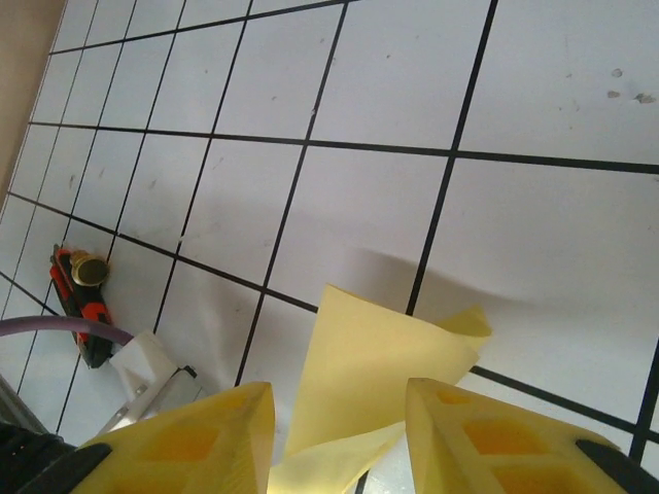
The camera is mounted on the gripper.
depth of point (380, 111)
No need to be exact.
Approx. 24 cm.
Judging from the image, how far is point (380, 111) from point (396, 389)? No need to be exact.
Approx. 15 cm.
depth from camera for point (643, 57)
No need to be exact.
Approx. 17 cm.
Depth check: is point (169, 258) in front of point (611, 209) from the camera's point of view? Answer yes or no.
No.
